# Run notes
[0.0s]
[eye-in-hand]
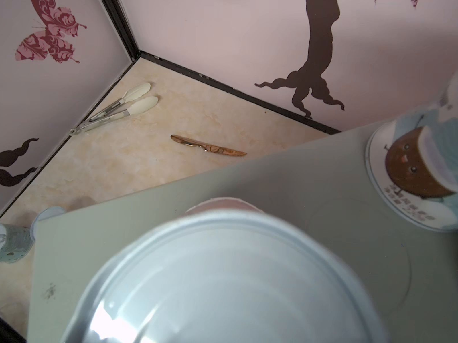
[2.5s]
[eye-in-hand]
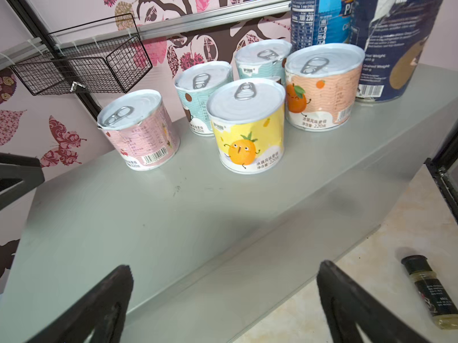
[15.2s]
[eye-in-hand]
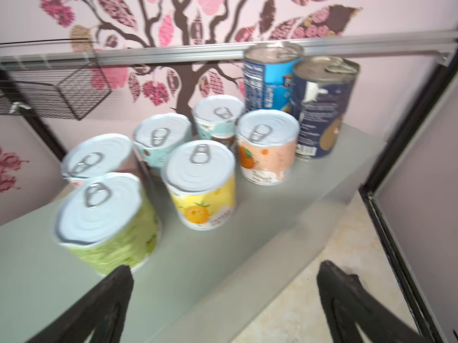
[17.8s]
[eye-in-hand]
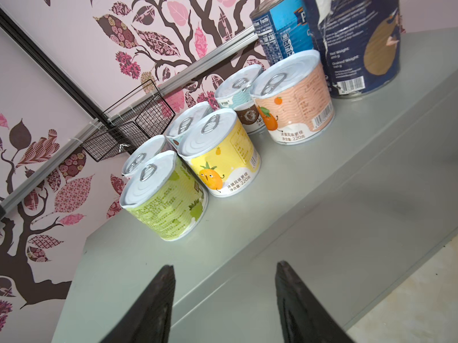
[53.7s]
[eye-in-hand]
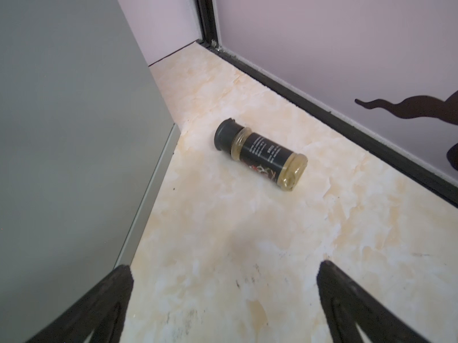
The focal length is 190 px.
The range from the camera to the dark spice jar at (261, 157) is 20.8 cm.
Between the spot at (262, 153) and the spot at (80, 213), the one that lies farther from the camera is the spot at (262, 153).
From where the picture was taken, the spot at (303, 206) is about 21.0 cm away.
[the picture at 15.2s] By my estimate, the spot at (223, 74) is 52.6 cm from the camera.
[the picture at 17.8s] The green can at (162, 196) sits 18.0 cm from the camera.
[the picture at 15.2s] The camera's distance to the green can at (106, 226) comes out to 15.8 cm.
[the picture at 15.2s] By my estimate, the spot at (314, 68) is 23.0 cm from the camera.
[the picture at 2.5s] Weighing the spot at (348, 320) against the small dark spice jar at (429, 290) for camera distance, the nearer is the spot at (348, 320).
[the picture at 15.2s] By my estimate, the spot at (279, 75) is 25.4 cm from the camera.
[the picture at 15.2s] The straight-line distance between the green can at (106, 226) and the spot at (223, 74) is 48.0 cm.
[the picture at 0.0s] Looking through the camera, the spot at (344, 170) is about 13.4 cm away.
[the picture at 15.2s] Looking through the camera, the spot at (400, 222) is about 58.4 cm away.
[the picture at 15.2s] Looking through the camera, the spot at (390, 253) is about 56.3 cm away.
